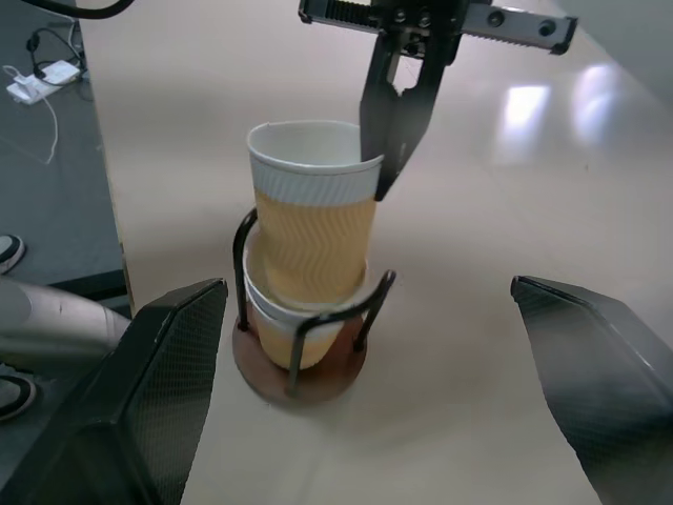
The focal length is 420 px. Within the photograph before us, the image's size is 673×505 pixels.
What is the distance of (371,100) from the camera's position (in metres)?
0.18

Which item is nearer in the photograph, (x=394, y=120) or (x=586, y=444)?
(x=586, y=444)

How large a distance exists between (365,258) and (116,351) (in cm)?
17.6

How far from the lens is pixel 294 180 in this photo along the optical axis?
0.585 ft

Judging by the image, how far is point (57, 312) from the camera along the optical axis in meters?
0.42

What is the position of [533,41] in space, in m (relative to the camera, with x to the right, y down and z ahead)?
(0.081, -0.084, 0.164)

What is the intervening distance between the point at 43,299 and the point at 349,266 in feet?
1.17

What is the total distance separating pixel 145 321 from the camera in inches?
2.82

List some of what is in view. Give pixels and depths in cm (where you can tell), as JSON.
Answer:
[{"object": "paper cups", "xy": [276, 327], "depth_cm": 24.7}, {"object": "wire cup holder", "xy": [296, 359]}]

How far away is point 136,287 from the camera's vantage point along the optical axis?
335mm

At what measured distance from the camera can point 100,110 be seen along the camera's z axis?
421 millimetres

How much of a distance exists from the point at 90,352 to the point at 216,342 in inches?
18.22

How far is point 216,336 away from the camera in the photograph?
0.314 feet

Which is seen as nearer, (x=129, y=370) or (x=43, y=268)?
(x=129, y=370)

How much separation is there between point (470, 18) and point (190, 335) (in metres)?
0.17

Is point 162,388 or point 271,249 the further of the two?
point 271,249

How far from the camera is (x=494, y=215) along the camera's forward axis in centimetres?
43.8

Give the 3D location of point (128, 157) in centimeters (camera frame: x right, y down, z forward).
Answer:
(-19.4, -9.1, 39.7)
